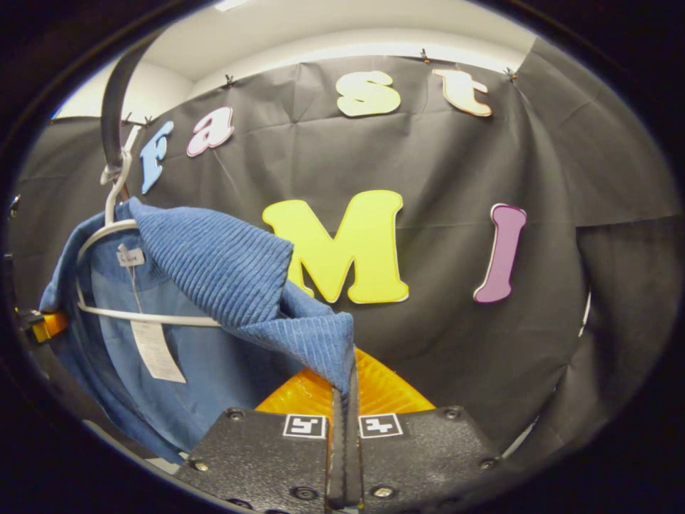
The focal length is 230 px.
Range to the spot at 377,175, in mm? 528 mm
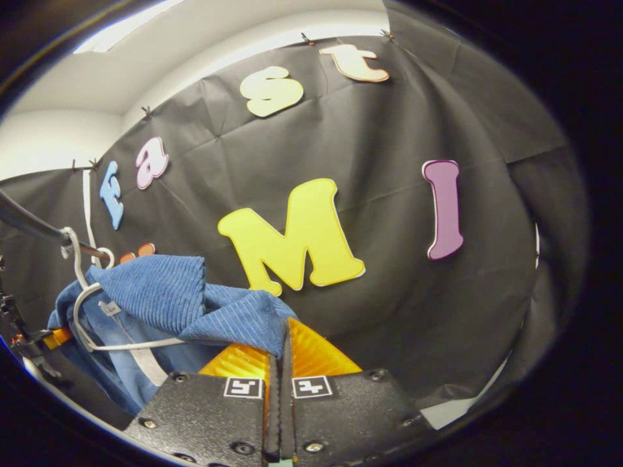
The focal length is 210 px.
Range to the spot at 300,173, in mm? 520 mm
